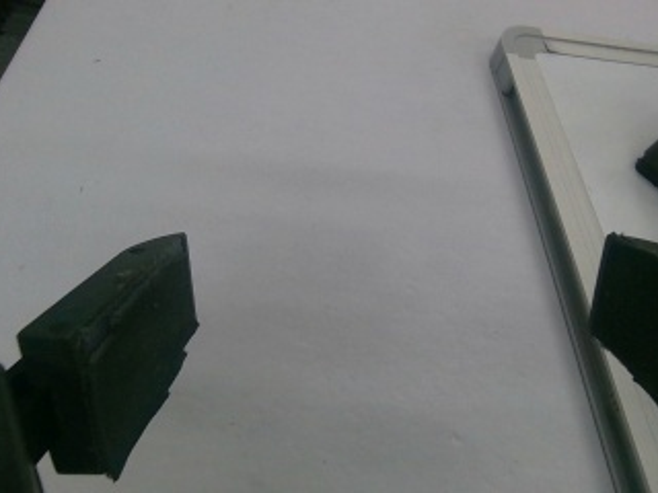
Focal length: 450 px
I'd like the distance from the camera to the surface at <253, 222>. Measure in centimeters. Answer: 15.8 centimeters
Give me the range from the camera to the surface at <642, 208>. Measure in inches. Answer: 6.8 inches
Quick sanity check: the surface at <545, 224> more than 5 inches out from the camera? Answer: yes
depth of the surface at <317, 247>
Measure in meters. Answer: 0.155 meters
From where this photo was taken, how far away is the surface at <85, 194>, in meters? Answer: 0.156 meters
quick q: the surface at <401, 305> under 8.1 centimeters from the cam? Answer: no
